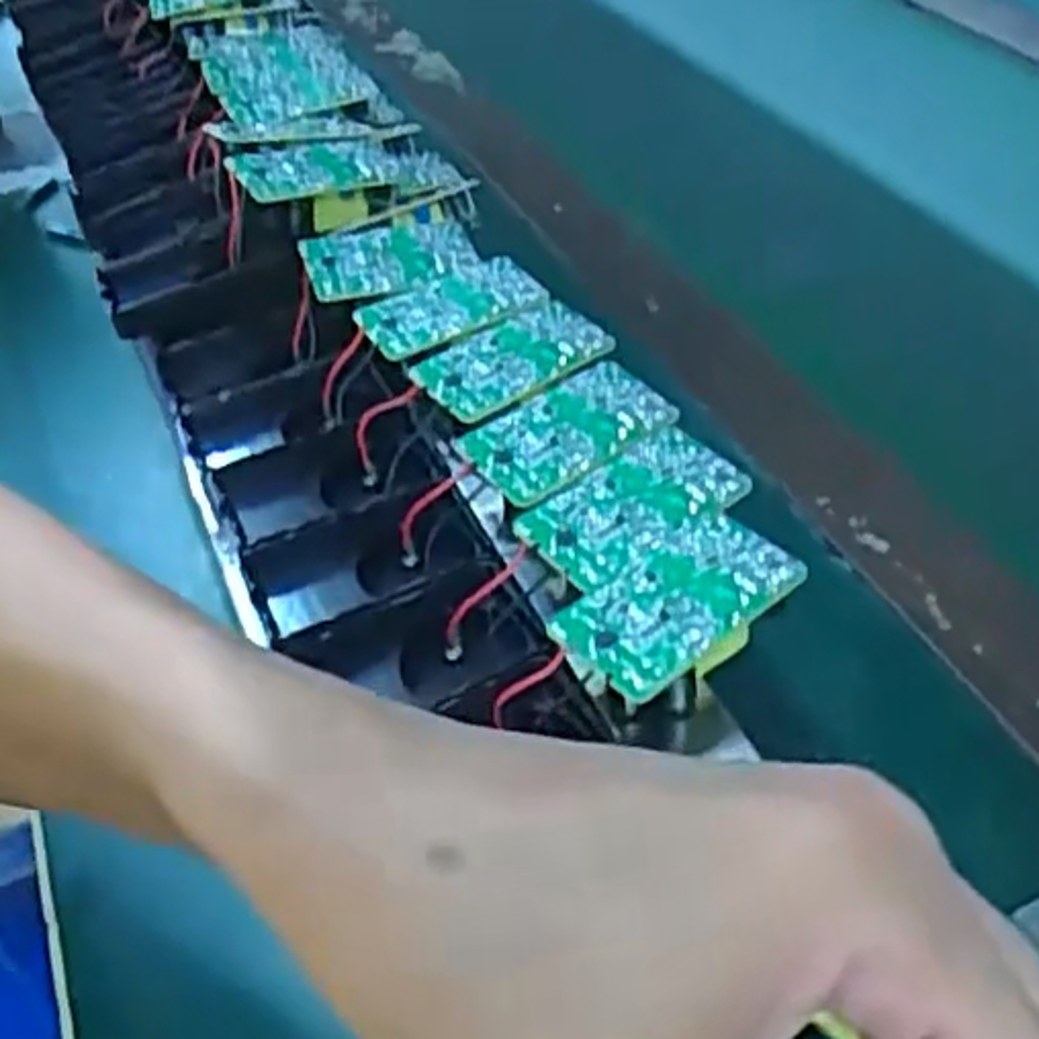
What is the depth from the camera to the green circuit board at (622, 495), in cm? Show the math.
Opposite edges: (542, 560), (724, 457)
Real size across the view ≈ 6.1 cm
Size in the image = sqrt((724 - 542)^2 + (560 - 457)^2) = 209 px
Focal length ≈ 1240 px
Depth = focal length * real size / size in the image = 1240 * 6.1 / 209 = 36.2 cm
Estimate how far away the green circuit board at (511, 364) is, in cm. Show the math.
Opposite edges: (431, 401), (590, 322)
Real size across the view ≈ 6.0 cm
Size in the image = sqrt((590 - 431)^2 + (401 - 322)^2) = 178 px
Depth = focal length * real size / size in the image = 1240 * 6.0 / 178 = 41.8 cm
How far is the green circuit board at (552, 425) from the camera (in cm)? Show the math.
Opposite edges: (482, 479), (649, 387)
Real size across the view ≈ 6.0 cm
Size in the image = sqrt((649 - 482)^2 + (479 - 387)^2) = 191 px
Depth = focal length * real size / size in the image = 1240 * 6.0 / 191 = 39.0 cm
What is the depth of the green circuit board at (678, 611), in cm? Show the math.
Opposite edges: (742, 525), (598, 678)
Real size across the view ≈ 5.6 cm
Size in the image = sqrt((742 - 598)^2 + (678 - 525)^2) = 210 px
Depth = focal length * real size / size in the image = 1240 * 5.6 / 210 = 33.1 cm
